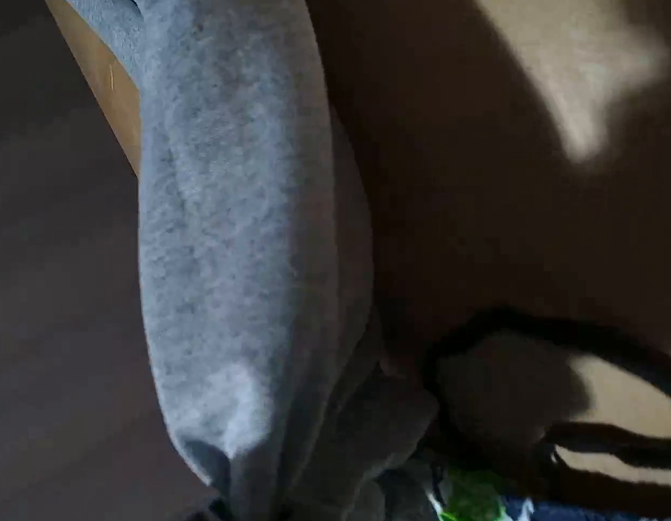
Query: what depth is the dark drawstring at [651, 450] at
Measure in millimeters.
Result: Approximately 122 millimeters
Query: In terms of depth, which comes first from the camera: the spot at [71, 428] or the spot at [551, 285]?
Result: The spot at [551, 285]
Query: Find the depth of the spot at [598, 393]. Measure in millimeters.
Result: Approximately 133 millimeters
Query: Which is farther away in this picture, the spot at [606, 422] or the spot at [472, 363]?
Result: The spot at [472, 363]
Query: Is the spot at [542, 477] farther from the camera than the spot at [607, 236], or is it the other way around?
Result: The spot at [542, 477]
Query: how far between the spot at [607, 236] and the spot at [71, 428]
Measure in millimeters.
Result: Approximately 921 millimeters
